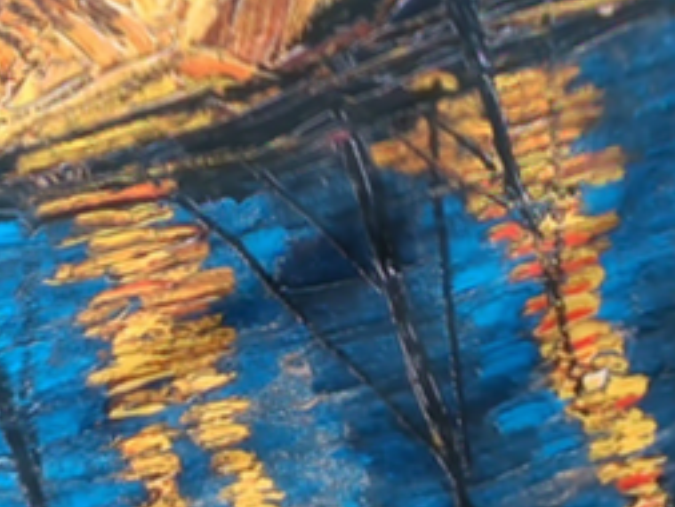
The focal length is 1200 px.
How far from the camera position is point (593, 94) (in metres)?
0.485

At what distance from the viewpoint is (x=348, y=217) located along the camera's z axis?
1.590ft

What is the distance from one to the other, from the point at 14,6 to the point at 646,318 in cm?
28.1

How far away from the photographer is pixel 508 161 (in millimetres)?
486

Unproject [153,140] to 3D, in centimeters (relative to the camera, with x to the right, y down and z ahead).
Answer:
(-7.4, -4.6, 48.4)

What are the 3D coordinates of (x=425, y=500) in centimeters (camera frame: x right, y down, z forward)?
(3.6, 10.1, 48.9)

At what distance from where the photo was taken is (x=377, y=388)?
48.8 centimetres

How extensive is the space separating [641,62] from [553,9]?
4.0cm

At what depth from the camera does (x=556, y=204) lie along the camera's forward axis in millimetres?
484

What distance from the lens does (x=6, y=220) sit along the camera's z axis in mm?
483

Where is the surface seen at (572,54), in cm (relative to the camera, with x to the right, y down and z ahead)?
(9.2, -7.8, 48.6)

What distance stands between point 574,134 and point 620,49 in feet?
0.121

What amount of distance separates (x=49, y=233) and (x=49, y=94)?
5.5 centimetres

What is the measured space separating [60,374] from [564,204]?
0.214m

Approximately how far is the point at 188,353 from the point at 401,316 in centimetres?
8.8

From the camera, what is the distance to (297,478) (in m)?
0.488

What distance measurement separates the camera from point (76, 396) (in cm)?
48.4

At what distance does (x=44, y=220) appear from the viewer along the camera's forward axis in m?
0.483
